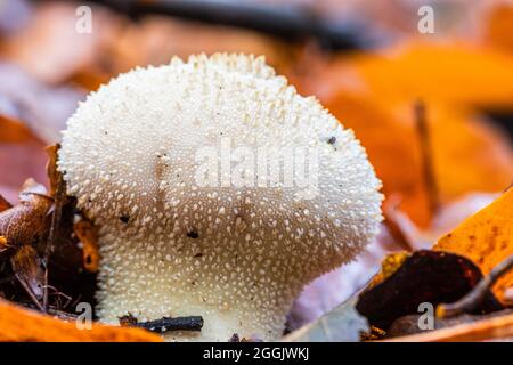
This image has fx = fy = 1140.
Width-wise, the puffball mushroom seen at [218, 218] comes in at 4 centimetres.
Of the mushroom base seen at [193, 291] and the thin stick seen at [426, 156], the camera is closer to the mushroom base.
Along its longest axis, the mushroom base seen at [193, 291] measures 3 centimetres.
